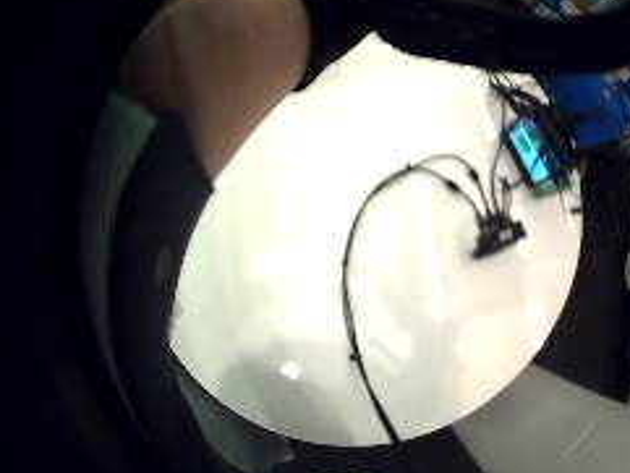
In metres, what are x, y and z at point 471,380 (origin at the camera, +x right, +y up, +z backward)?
(0.201, -0.235, -0.219)

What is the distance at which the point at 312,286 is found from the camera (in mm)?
278

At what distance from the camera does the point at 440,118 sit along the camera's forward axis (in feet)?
0.897

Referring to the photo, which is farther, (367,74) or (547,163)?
(367,74)

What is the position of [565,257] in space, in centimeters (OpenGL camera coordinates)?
(43.9, -5.9, -19.3)

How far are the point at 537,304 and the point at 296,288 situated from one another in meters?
0.383

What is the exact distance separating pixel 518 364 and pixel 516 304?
11.8cm

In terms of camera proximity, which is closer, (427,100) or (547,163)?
(547,163)

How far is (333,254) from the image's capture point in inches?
10.97

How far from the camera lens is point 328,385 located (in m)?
0.263

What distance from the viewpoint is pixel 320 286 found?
0.277 m

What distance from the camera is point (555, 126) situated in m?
0.136

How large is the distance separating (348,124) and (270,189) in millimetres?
148

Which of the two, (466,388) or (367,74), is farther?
(367,74)

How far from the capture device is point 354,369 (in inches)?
10.17

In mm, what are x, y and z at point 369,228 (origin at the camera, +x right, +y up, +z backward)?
(71, 10, -276)

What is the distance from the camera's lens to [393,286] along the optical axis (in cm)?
26.3

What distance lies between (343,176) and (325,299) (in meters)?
0.163

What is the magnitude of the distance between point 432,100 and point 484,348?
42.9 cm

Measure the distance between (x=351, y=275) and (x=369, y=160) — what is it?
159mm

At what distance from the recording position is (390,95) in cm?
29.2
